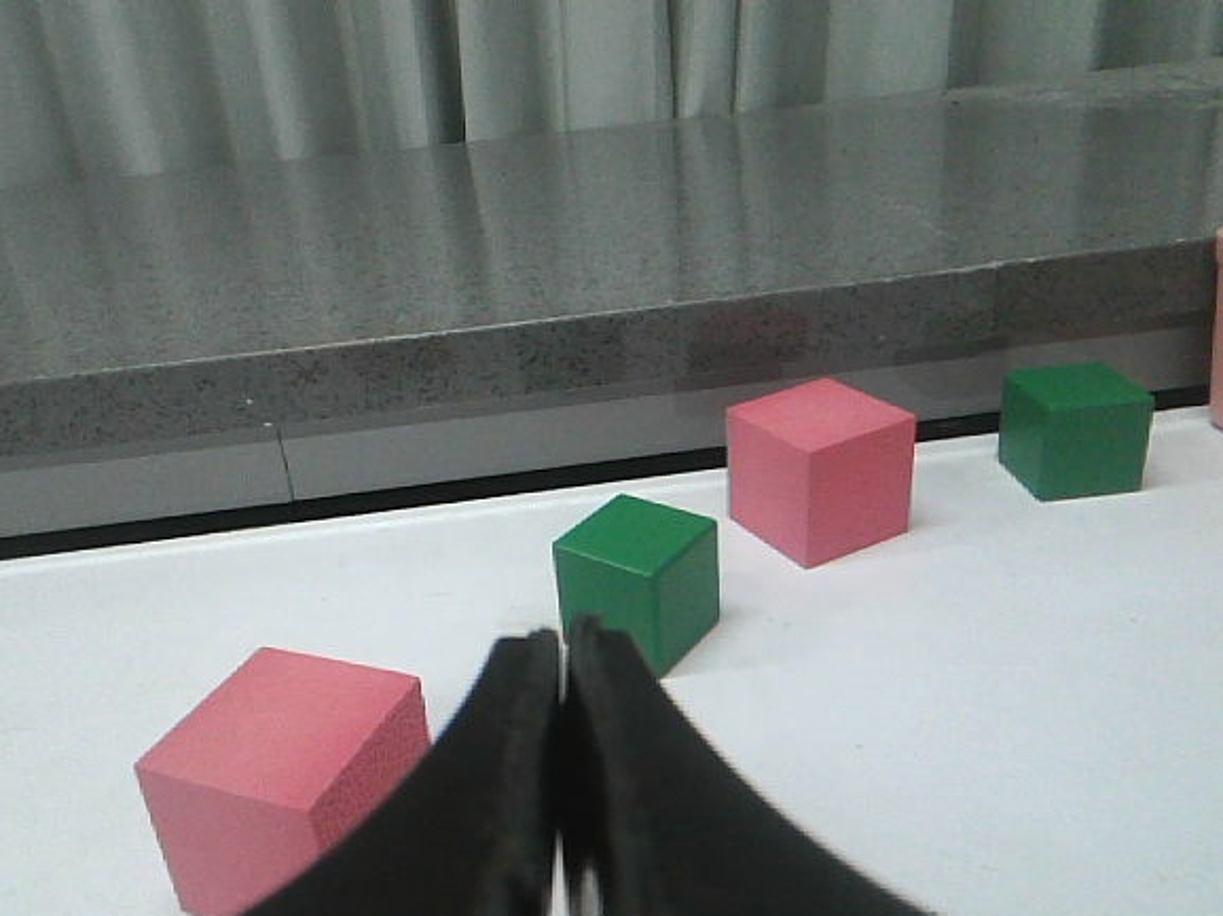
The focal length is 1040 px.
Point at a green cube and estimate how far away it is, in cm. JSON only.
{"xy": [635, 565], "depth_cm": 39.4}
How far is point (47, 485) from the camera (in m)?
0.543
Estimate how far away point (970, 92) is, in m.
1.069
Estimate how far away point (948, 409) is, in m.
0.565
